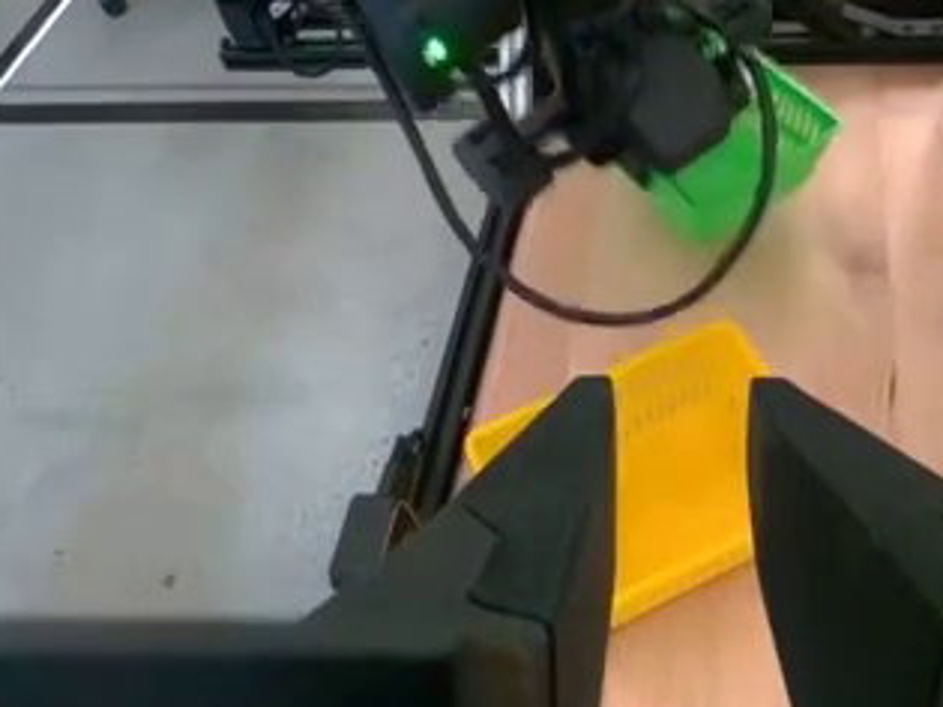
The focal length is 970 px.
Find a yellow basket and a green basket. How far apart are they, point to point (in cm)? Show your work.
Yellow basket: at (696, 456), depth ≈ 52.9 cm
Green basket: at (705, 196), depth ≈ 62.6 cm
Difference across the image ≈ 15.0 cm
Depth difference = 62.6 − 52.9 = 9.7 cm
Straight-line distance = √(difference across the image² + depth difference²) = √(15.0² + 9.7²) = 17.9 cm
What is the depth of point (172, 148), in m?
2.189
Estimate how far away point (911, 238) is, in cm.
61.5
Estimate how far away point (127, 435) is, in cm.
165.8
